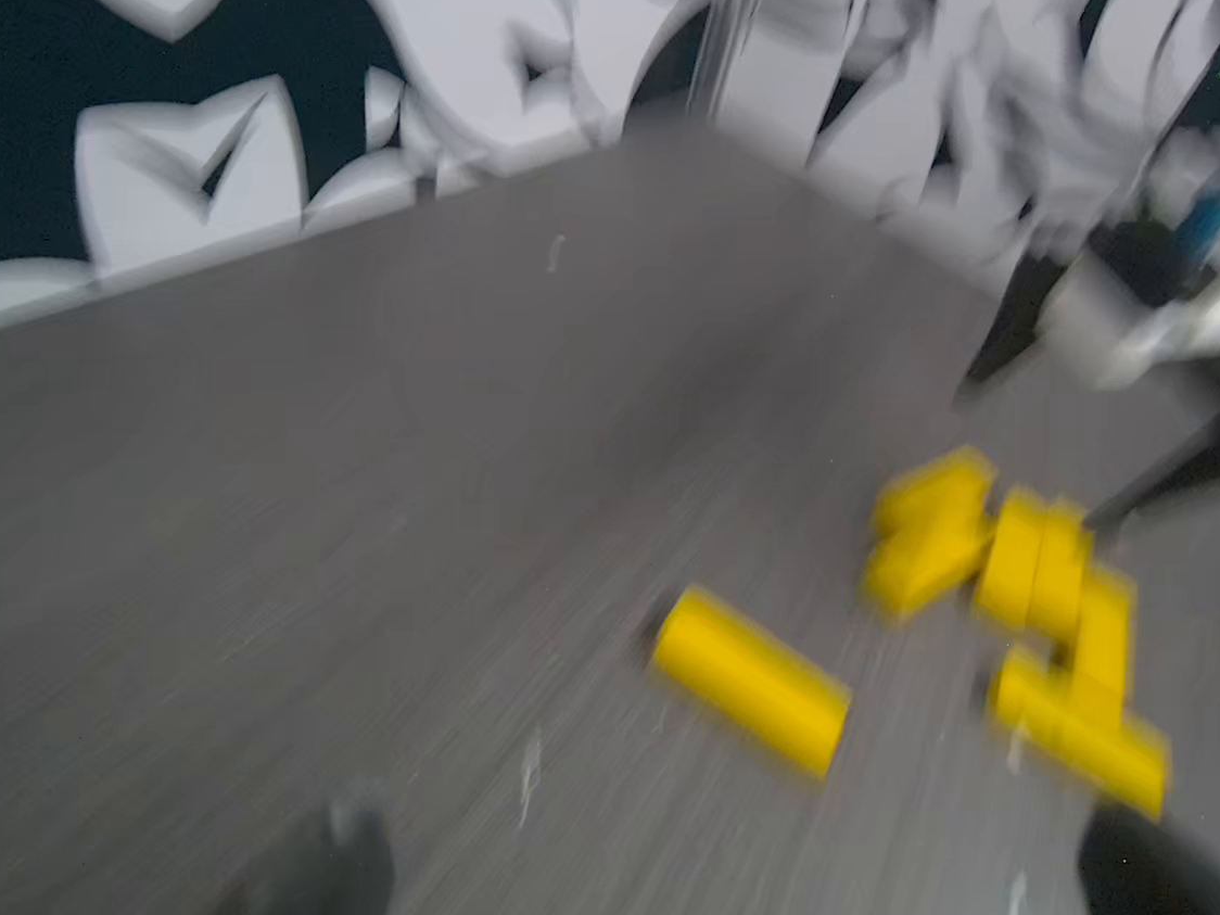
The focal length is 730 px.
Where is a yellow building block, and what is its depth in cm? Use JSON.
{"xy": [713, 651], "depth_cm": 32.4}
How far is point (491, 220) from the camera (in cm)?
57.0
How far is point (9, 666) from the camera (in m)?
0.26
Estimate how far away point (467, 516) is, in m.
0.36
